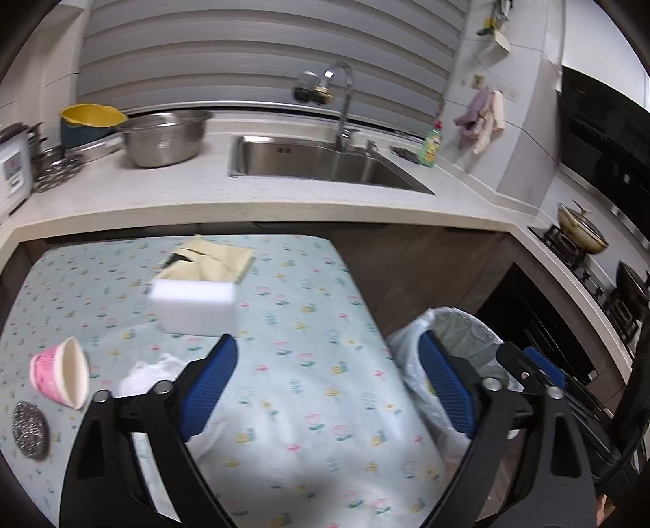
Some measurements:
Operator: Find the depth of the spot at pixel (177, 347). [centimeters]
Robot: about 25.2 centimeters
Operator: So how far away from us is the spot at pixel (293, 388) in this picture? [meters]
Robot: about 0.250 meters
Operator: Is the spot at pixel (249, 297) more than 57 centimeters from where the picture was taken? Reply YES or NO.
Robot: NO
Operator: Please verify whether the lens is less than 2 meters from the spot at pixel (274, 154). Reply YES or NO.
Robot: YES
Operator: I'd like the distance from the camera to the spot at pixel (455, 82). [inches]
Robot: about 34.3 inches
